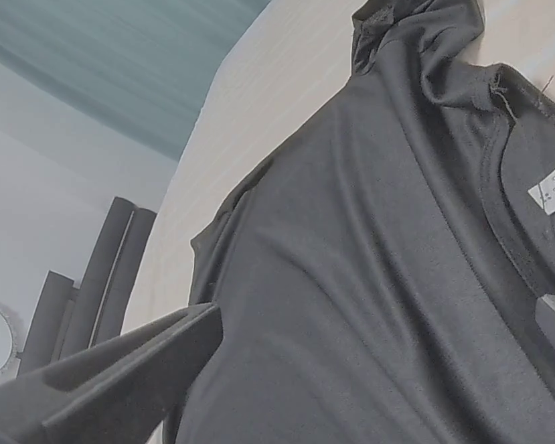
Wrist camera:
Point (147, 206) is how far from the camera? A rough figure will do. Don't use digits. Two hundred fifty-six centimetres.
What's the depth to point (304, 250)? A rough figure will do. Don't use digits. Thirty-two centimetres.
Report the depth value at point (194, 337). A rough figure will do. Don't use digits. Nine centimetres.
the depth at point (163, 259)? A rough figure will do. Don't use digits. Eighty-one centimetres.
Point (484, 43) or point (441, 413): which one is nearer the camera? Point (441, 413).
Guess how far point (233, 105) is from the lens. A rough figure will do. Don't use digits. Eighty-two centimetres.
Roughly how far is point (441, 413) from point (233, 105) in the actual scene? A rough figure will do. Don't use digits. Seventy-nine centimetres.
